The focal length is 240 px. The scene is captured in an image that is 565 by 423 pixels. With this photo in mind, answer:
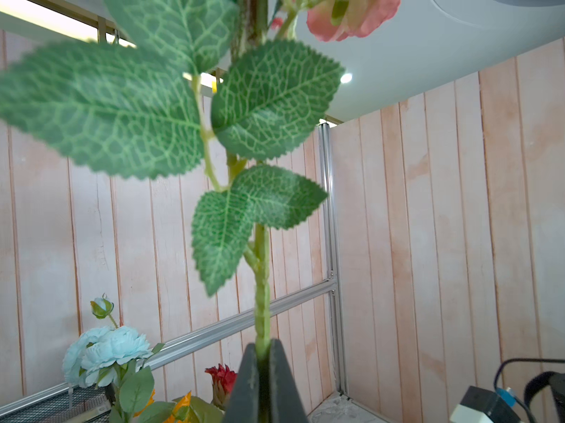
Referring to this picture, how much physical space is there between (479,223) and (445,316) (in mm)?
253

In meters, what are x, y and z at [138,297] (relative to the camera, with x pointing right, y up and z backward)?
(-0.296, -0.165, -0.460)

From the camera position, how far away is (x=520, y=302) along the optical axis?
599mm

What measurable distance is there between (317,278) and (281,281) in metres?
0.177

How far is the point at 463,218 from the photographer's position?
66.4 cm

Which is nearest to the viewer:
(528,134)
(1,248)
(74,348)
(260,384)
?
(260,384)

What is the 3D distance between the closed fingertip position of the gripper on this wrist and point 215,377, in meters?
0.277

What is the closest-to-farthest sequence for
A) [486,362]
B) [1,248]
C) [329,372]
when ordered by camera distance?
[1,248]
[486,362]
[329,372]

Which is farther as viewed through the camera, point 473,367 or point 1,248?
point 473,367

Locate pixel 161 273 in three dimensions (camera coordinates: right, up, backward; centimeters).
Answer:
(-26.6, -12.7, -49.8)

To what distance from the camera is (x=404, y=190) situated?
754 millimetres

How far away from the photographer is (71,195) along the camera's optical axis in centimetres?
39.8

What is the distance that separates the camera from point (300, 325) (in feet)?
2.567

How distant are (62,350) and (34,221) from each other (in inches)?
8.27

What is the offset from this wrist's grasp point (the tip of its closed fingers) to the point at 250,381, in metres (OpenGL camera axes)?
(-0.002, 0.004, 0.023)

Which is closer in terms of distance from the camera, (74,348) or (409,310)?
(74,348)

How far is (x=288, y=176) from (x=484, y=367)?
2.782 feet

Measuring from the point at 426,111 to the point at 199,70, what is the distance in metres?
0.810

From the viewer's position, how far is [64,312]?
0.377 meters

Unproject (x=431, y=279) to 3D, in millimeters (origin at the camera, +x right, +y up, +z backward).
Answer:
(424, -182, -713)

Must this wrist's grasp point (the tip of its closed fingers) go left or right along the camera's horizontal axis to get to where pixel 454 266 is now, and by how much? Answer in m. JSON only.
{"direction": "right", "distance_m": 0.469}

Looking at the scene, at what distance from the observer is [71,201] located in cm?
39.8

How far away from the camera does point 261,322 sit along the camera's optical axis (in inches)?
3.37

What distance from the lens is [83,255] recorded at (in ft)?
1.324

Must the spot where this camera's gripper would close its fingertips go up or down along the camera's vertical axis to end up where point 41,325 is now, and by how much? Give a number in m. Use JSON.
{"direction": "down", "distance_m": 0.123}

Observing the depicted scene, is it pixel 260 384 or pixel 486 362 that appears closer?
pixel 260 384

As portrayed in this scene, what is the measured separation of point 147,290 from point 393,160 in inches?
29.81
